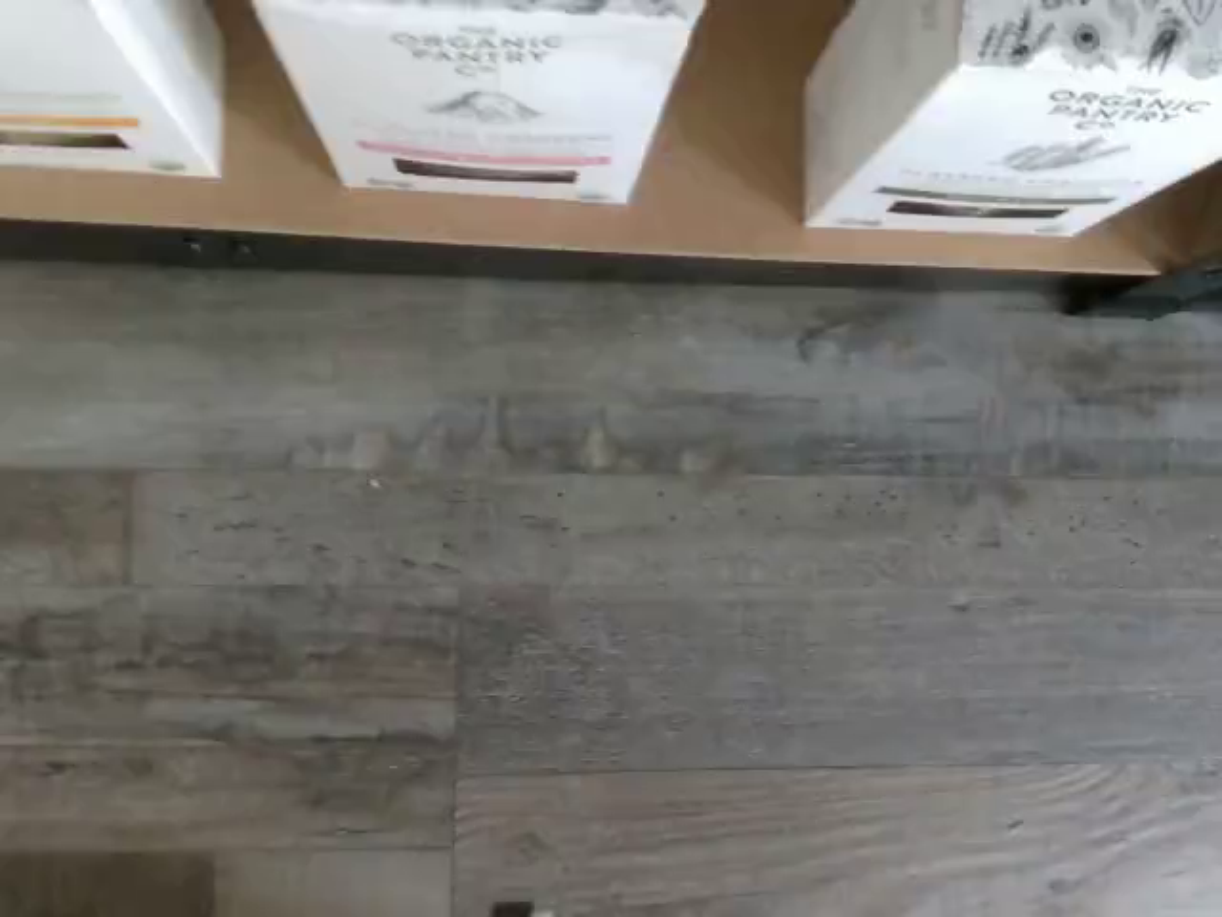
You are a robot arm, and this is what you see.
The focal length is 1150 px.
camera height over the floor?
The camera is at 55.5 centimeters.
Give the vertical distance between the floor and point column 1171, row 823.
It's 0.0 centimeters up.
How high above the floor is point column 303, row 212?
Its height is 6.8 centimeters.
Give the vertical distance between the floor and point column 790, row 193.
Its height is 7.1 centimeters.
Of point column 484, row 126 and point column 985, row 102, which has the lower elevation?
It's point column 484, row 126.
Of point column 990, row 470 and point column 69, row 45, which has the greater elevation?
It's point column 69, row 45.
